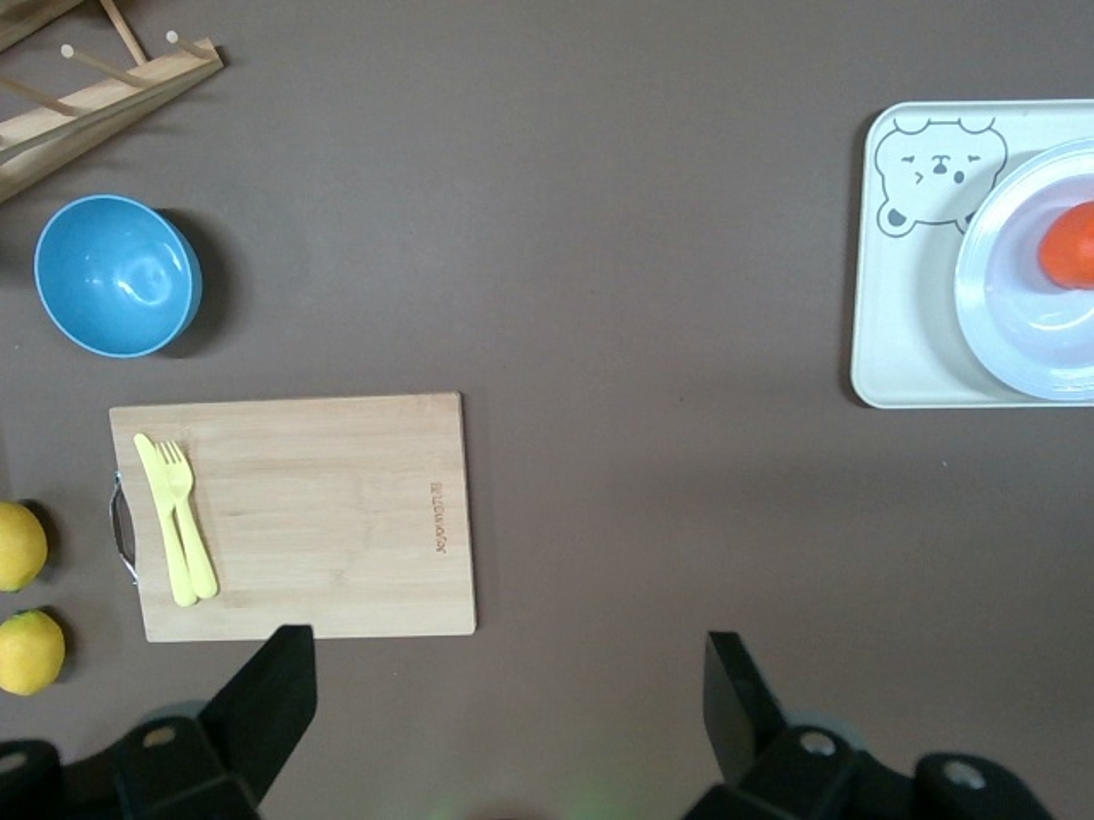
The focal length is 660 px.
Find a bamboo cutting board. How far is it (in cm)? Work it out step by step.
Pixel: (329, 499)
Edge pixels: (133, 527), (466, 513)
Size in the image = sqrt((466 - 133)^2 + (527 - 513)^2) = 333 px
Real size: about 32.6 cm
Distance = focal length * real size / size in the image = 660 * 32.6 / 333 = 64.6 cm
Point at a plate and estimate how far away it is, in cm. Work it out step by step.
Pixel: (1028, 325)
Edge pixels: (1023, 164), (1023, 392)
Size in the image = 392 - 164 = 228 px
Real size: about 20.0 cm
Distance = focal length * real size / size in the image = 660 * 20.0 / 228 = 57.9 cm
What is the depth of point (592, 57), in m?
0.570
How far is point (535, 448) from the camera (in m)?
0.629
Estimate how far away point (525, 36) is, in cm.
56.7
